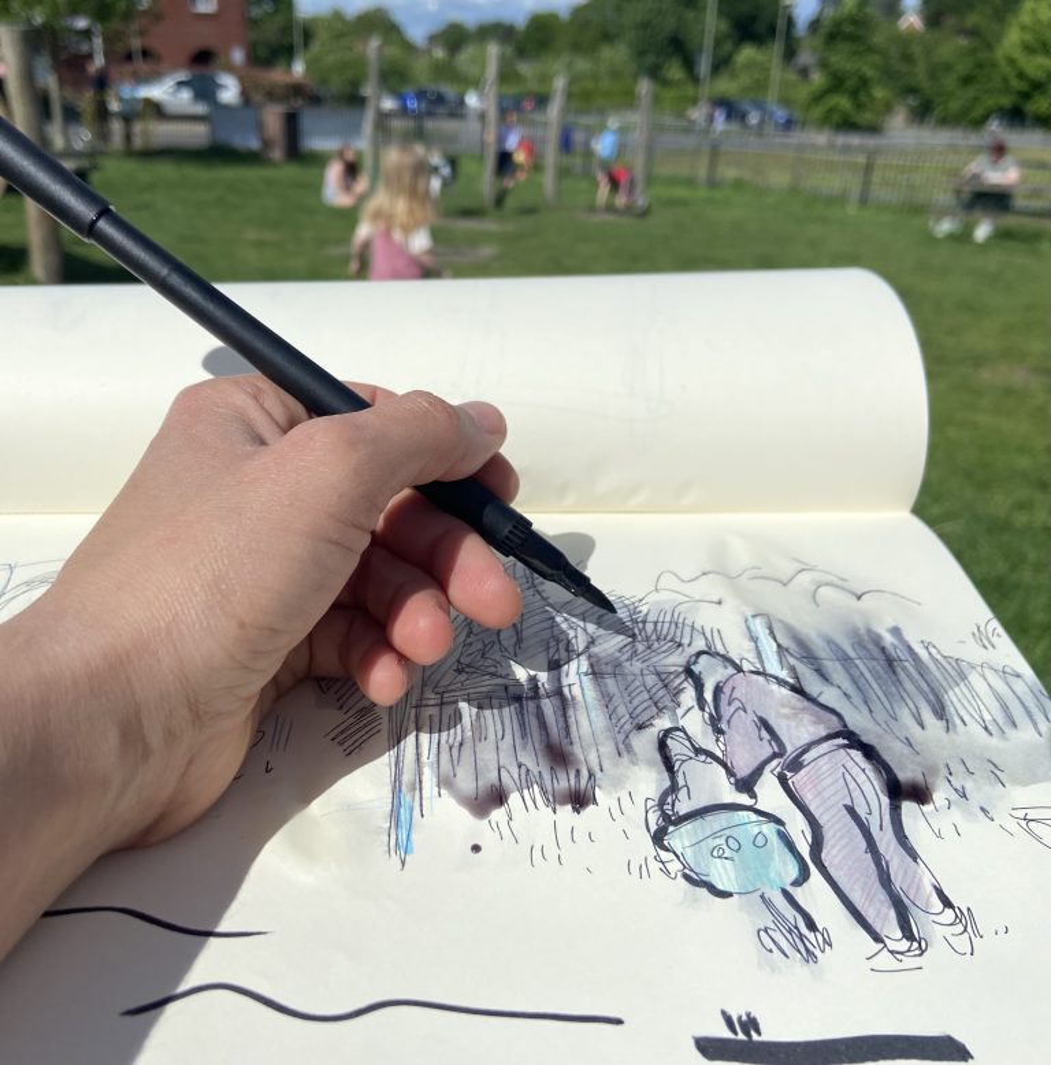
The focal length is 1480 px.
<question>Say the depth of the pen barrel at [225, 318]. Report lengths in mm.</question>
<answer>350 mm</answer>
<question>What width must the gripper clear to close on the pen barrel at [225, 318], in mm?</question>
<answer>9 mm</answer>
